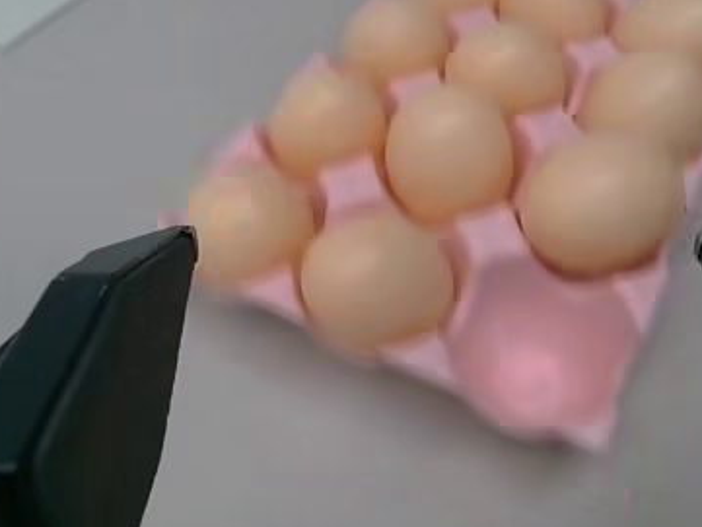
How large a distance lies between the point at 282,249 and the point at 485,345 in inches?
2.39

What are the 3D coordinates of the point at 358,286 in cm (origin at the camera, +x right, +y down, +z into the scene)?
(0.2, 0.6, 18.8)

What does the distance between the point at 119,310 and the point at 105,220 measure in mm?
199

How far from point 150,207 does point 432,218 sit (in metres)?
0.105

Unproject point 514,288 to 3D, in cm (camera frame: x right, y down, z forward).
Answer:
(4.5, 0.7, 20.9)

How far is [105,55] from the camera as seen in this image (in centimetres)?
33.3

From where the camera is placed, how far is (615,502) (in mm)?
191

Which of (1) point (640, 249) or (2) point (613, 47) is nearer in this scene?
(1) point (640, 249)

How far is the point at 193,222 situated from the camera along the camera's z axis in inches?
8.21

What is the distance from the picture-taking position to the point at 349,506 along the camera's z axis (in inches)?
7.67

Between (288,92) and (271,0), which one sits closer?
(288,92)

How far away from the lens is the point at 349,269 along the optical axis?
0.621 ft

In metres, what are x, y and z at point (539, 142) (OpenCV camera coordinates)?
(0.056, -0.036, 0.226)

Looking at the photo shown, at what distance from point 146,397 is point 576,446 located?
147 millimetres

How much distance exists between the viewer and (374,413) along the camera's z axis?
0.697 ft

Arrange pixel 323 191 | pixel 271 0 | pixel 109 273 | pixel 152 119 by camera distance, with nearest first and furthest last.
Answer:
1. pixel 109 273
2. pixel 323 191
3. pixel 152 119
4. pixel 271 0

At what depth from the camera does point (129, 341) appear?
0.079 metres

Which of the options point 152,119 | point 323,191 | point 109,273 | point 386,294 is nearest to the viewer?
point 109,273

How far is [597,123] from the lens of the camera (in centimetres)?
23.0

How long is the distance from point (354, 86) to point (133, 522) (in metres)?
0.175

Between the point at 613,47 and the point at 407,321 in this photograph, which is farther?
the point at 613,47

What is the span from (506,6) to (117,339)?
9.27 inches

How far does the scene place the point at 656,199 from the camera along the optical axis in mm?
196
